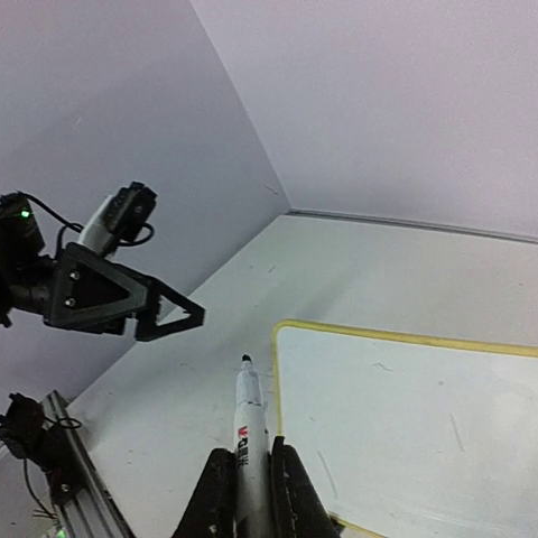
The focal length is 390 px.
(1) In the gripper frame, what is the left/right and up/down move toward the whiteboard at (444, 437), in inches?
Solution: 5.7 inches right, 5.3 inches down
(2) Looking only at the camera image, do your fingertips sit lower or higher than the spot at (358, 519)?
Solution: higher
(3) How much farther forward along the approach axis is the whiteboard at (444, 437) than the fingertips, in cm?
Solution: 10.6 centimeters
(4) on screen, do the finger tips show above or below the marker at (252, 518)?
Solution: above
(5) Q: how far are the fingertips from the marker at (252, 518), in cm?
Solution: 3.1 centimeters
